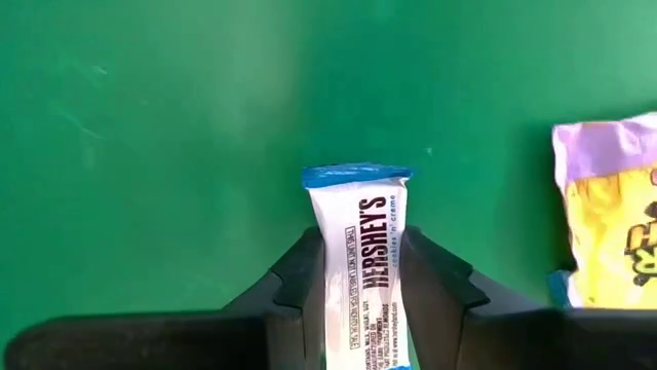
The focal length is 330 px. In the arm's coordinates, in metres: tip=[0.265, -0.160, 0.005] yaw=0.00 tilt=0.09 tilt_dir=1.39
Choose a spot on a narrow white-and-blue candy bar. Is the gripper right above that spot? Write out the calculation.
Narrow white-and-blue candy bar: at (358, 256)
Where the gripper would land: (365, 240)
Gap right in the image ≈ -0.003 m
Gap up in the image ≈ 0.001 m
Image right, in the arm's axes = (cos(yaw), sin(yaw)) = (cos(0.00), sin(0.00)) = (1.000, 0.000)
Image up, in the arm's axes = (-sin(yaw), cos(yaw)) = (0.000, 1.000)
Move = gap right · image right + gap up · image up = -0.003 · (1.000, 0.000) + 0.001 · (0.000, 1.000) = (-0.003, 0.001) m
Goal = tip + move = (0.265, -0.160) + (-0.003, 0.001) = (0.262, -0.159) m
Length of the move = √((-0.003)² + 0.001²) = 0.003 m
Lined up (within 0.02 m)? 0.003 < 0.02, so yes
